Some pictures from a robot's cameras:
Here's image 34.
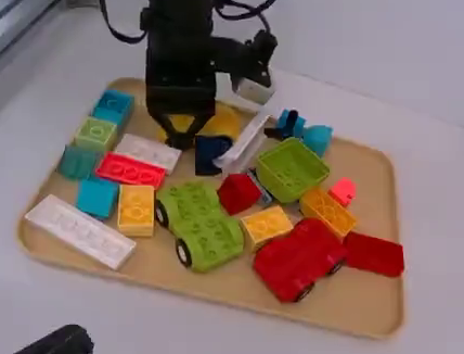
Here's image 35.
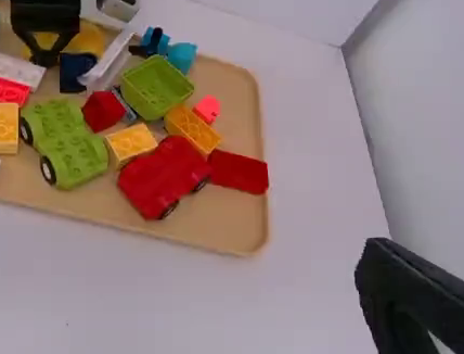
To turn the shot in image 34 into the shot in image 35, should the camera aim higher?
no
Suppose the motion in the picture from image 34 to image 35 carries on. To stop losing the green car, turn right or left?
left
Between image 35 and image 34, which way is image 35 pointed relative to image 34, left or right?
right
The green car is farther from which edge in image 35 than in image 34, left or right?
right
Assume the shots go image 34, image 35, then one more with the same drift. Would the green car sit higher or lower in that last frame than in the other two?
higher
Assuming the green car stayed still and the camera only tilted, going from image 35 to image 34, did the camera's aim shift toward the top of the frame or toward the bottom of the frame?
toward the top of the frame
